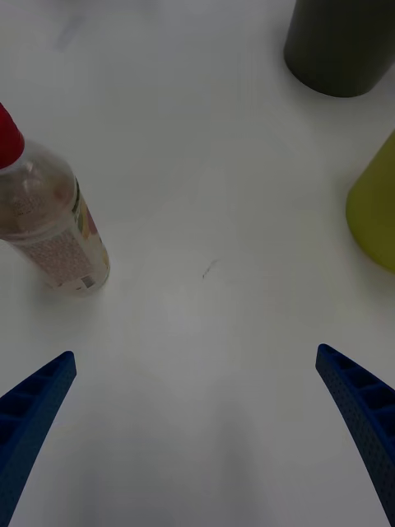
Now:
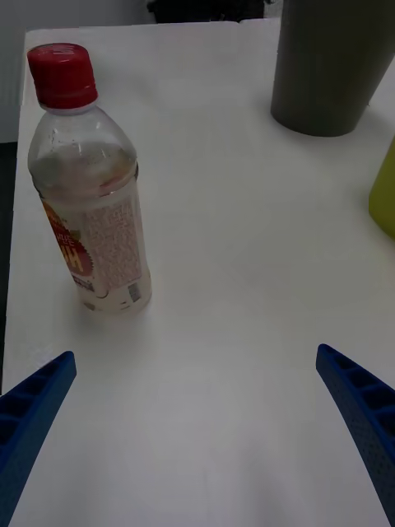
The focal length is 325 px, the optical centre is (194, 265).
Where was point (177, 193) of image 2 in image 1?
[153, 159]
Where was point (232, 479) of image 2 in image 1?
[146, 443]
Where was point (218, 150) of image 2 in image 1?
[210, 102]
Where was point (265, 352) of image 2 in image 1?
[199, 344]
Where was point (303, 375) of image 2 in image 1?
[225, 368]
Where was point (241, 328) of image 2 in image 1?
[183, 318]
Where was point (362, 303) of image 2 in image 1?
[302, 307]
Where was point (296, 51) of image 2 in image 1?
out of view
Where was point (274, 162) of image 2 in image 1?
[267, 127]
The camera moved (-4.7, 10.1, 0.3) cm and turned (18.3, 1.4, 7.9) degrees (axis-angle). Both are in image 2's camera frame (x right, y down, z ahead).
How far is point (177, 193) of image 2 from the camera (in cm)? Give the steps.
Match in image 1: (153, 159)
Lens distortion: small
Corrected for the turn = (153, 159) rotated by (-18.3, -1.4, -7.9) degrees = (140, 273)
Disparity in y = 273 - 193 = 80 px
Pixels from centre = 273 - 265 = 8 px
Depth = (focal length * move down - pixels from centre * move ahead) / disparity = (325 * 10.1 - 8 * 0.3) / 80 = (3282.5 - 2.4) / 80 = 3280.1 / 80 = 41.0 cm
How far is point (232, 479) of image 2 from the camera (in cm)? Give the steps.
Match in image 1: (146, 443)
Lens distortion: small
Corrected for the turn = (146, 443) rotated by (-18.3, -1.4, -7.9) degrees = (164, 622)
Disparity in y = 622 - 479 = 143 px
Pixels from centre = 622 - 265 = 357 px
Depth = (focal length * move down - pixels from centre * move ahead) / disparity = (325 * 10.1 - 357 * 0.3) / 143 = (3282.5 - 107.1) / 143 = 3175.4 / 143 = 22.2 cm
